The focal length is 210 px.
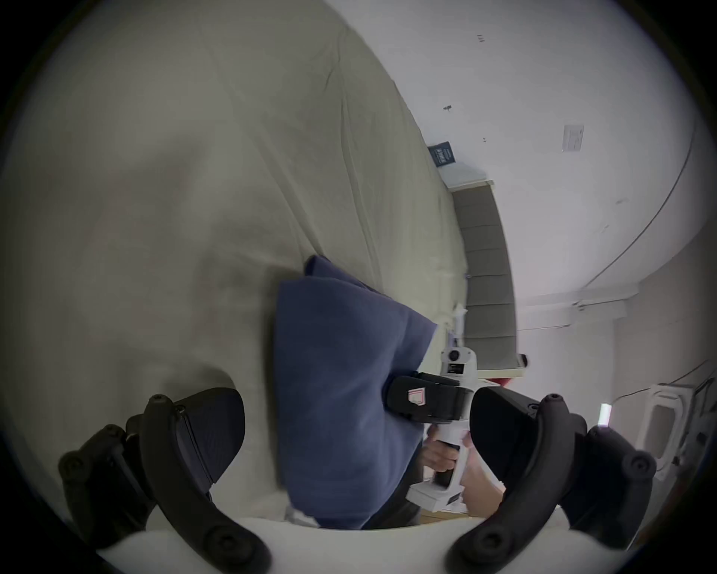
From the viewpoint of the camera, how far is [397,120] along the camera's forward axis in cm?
36.7

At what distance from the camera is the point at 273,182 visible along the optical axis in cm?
10.5

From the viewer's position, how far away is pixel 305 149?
12.6 centimetres

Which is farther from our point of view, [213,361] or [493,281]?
[493,281]

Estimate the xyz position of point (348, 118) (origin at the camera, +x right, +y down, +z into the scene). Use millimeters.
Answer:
(-11, -181, 179)

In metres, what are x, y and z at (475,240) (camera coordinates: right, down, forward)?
(0.696, -0.282, 1.129)

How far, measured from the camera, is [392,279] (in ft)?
0.850

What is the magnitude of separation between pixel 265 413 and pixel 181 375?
0.052 m

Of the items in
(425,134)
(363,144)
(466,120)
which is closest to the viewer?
(363,144)

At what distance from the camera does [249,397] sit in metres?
0.088

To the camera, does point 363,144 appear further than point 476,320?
No

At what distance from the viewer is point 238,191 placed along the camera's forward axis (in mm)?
86

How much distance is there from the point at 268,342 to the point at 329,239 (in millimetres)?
84

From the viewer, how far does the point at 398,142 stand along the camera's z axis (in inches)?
13.64

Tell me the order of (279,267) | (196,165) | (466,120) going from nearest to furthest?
(196,165) → (279,267) → (466,120)

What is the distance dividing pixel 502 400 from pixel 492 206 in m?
1.476

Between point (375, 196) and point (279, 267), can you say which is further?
point (375, 196)

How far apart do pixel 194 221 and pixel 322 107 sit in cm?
15.3

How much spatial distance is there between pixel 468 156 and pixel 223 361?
55.66 inches

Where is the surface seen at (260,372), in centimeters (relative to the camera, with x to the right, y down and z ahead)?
(-5.0, 4.3, 9.6)

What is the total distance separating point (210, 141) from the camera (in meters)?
0.067

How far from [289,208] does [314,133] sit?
75 millimetres

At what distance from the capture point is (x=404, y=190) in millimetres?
343
